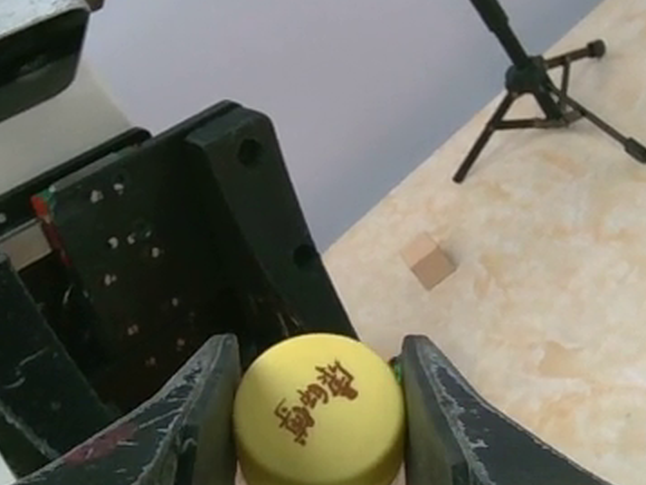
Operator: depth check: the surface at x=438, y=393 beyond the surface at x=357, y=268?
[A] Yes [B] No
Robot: [B] No
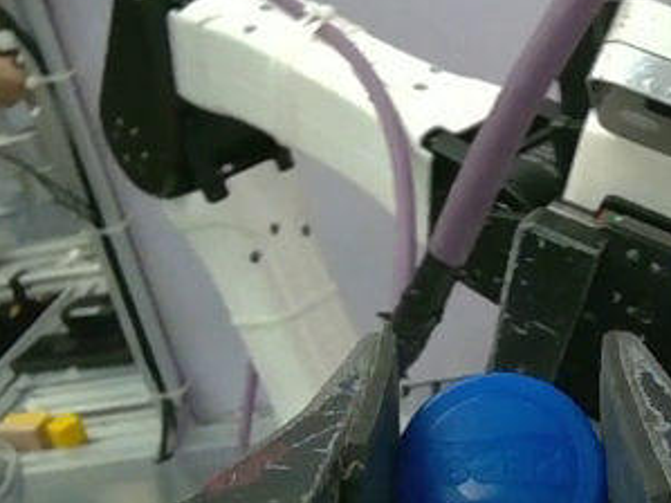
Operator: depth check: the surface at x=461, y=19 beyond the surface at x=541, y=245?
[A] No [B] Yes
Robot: [B] Yes
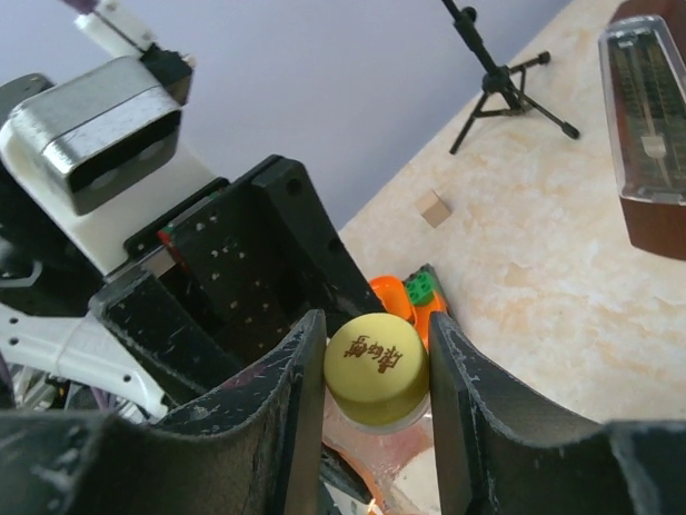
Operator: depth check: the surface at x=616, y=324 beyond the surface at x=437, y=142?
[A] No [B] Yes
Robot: [A] No
